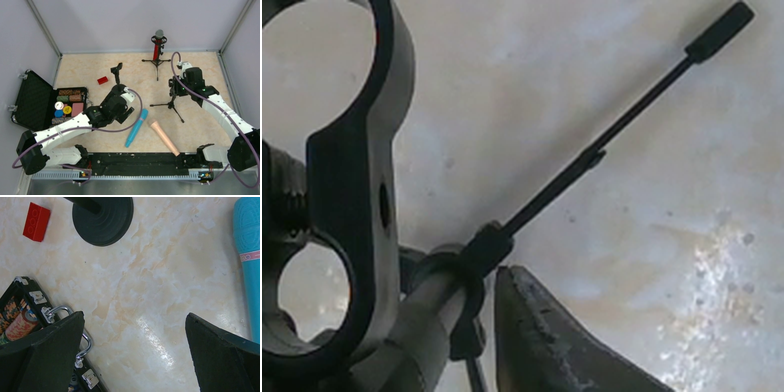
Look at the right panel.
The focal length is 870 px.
<question>Camera distance of the tripod stand @ (352, 177), in mm?</question>
<answer>108mm</answer>
<question>Camera distance of the spot at pixel (309, 24), in mm?</question>
<answer>292mm</answer>
<question>Camera distance of the spot at pixel (327, 295), in mm?</question>
<answer>300mm</answer>
<question>Camera distance of the spot at pixel (265, 1), in mm?</question>
<answer>122mm</answer>
